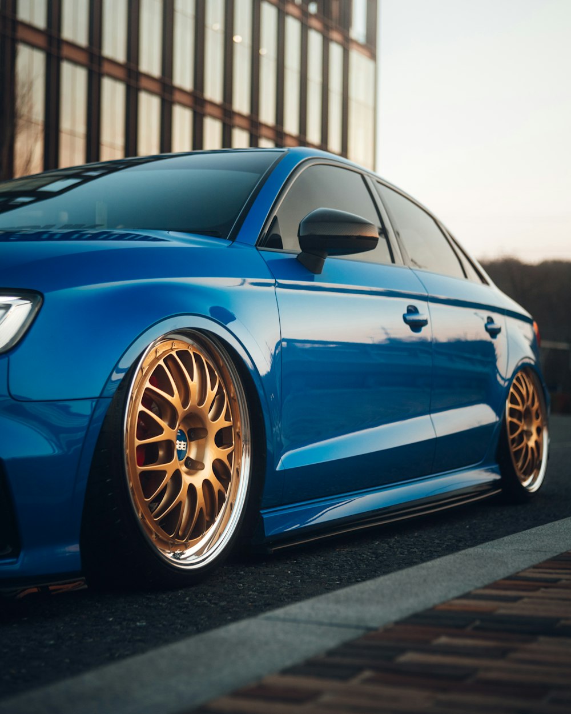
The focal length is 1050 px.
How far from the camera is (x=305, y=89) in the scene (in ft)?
129

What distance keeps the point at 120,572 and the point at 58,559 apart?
262 mm

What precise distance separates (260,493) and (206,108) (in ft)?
106

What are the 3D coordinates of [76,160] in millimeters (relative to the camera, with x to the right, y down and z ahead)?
(-5791, -5444, 29172)

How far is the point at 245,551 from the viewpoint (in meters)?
3.65

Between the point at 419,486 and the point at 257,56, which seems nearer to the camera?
the point at 419,486

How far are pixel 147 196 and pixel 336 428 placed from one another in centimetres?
116

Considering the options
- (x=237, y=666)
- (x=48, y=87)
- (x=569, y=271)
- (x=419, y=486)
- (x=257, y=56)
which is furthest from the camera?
(x=569, y=271)

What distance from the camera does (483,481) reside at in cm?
530

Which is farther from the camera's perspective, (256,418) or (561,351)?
(561,351)

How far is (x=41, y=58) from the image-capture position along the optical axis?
28.1 m

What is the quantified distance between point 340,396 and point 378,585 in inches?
48.6

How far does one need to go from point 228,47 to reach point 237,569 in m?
33.5

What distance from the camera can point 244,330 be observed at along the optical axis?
347 centimetres

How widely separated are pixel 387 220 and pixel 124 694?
11.0 ft

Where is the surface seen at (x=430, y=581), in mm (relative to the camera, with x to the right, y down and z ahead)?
(403, 624, 2934)

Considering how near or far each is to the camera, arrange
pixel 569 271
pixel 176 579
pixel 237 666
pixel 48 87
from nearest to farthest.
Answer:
pixel 237 666, pixel 176 579, pixel 48 87, pixel 569 271

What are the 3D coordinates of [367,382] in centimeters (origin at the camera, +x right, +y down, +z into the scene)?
(32, 10, 417)

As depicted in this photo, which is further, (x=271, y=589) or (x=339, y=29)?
(x=339, y=29)

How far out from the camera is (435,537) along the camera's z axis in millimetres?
4492

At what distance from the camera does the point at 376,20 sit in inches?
1743

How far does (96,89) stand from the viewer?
3014 cm

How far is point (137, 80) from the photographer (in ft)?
104
